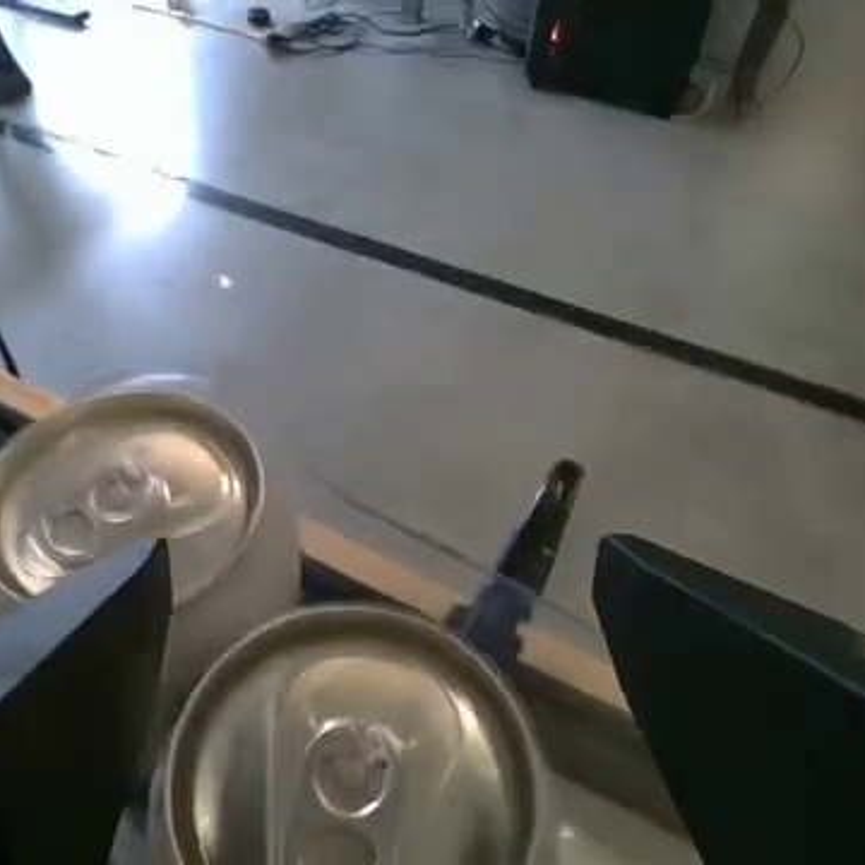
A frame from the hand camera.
Check whether the can at [138, 467] lies right of the TCP.
No.

Approach-axis distance from fingertips to the can at [138, 467], please. Use cm. Roughly is fine.
4 cm.

